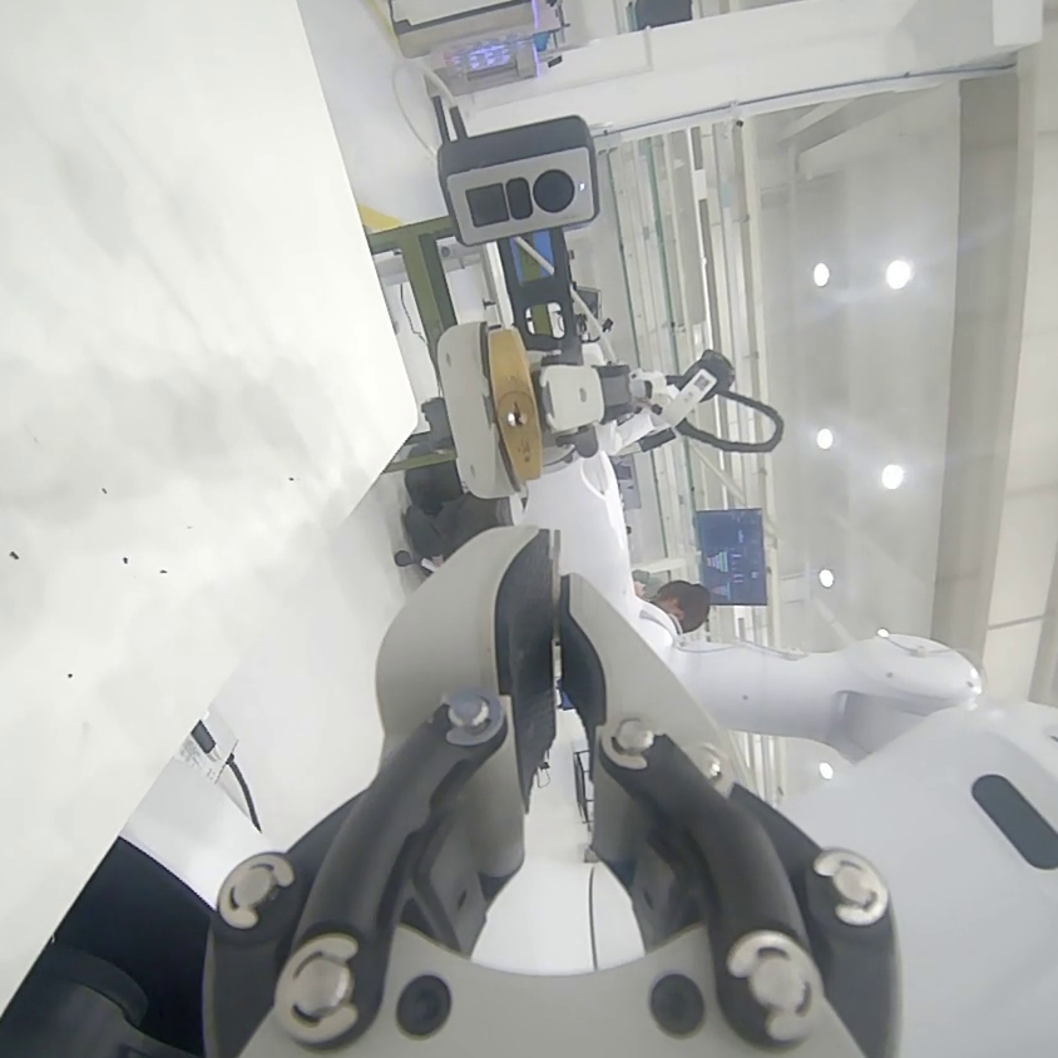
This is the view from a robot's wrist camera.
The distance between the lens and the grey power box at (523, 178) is 10 inches.
